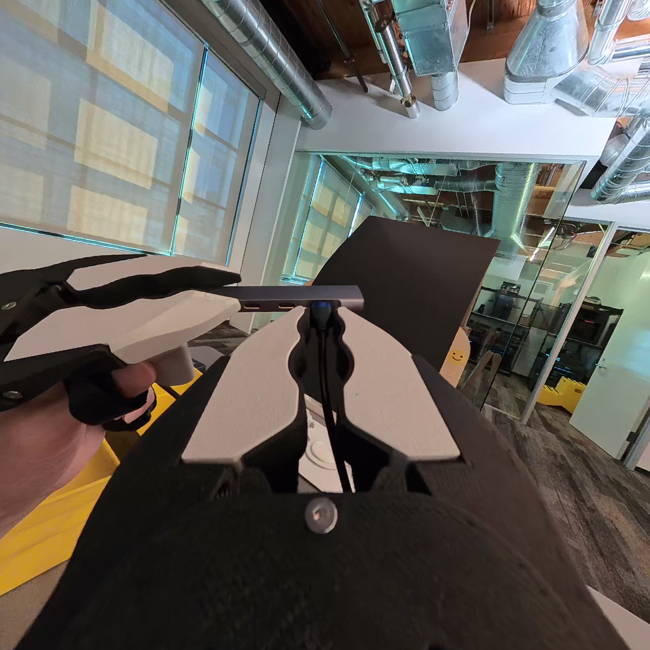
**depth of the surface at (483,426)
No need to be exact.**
0.07 m

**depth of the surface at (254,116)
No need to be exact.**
3.24 m

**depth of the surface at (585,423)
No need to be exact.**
3.55 m

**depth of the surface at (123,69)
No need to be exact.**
2.19 m

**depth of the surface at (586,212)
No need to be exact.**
2.97 m

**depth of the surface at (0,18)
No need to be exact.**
1.68 m

